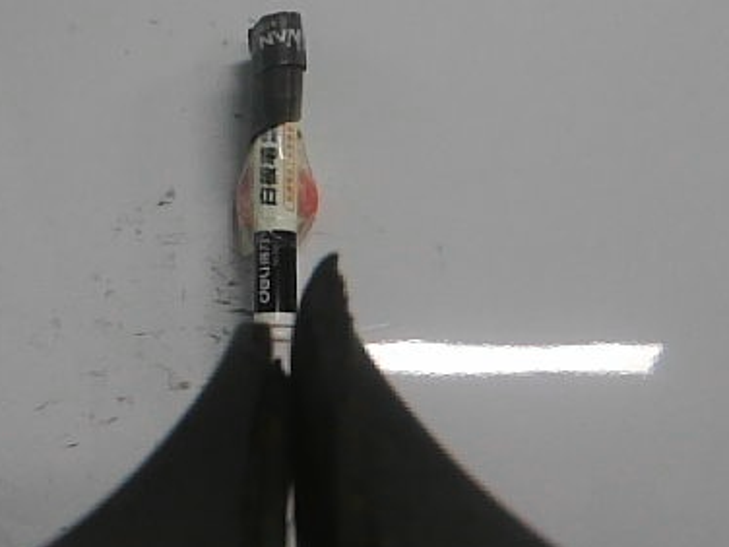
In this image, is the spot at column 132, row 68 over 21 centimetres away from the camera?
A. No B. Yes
B
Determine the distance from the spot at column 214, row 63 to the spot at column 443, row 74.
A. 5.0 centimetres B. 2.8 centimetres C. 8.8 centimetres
C
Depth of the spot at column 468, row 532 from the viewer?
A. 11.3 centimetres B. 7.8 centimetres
B
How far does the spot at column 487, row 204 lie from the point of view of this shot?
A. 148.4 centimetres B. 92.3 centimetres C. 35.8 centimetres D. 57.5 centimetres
C
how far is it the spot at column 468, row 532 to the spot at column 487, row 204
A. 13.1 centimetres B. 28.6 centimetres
B
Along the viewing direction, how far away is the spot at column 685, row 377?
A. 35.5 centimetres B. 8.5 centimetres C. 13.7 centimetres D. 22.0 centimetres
A
